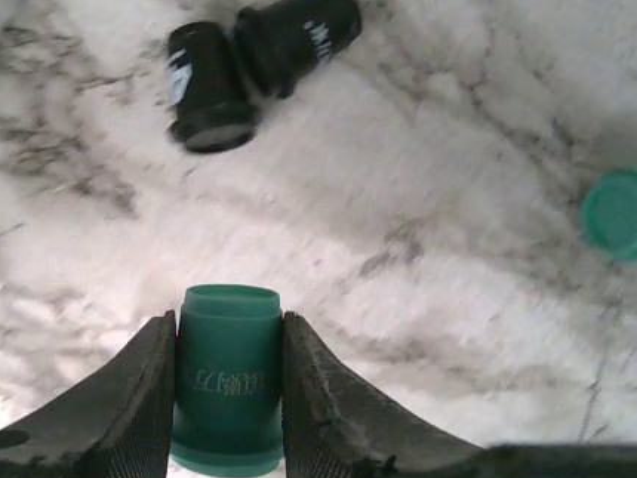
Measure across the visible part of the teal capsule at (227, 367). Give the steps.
Actual size ≈ 4.7 cm
Edge pixels: (227, 284), (227, 477)
Size in pixels = 477 − 284 = 193 px
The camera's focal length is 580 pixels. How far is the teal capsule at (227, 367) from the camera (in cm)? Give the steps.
Depth = focal length × actual size / size in pixels = 580 × 4.7 / 193 = 14.1 cm
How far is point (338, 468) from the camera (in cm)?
6.2
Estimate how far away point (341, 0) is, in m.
0.210
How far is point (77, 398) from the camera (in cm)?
9.1
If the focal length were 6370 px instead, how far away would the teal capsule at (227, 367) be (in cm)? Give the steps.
Depth = focal length × actual size / size in pixels = 6370 × 4.7 / 193 = 155.1 cm
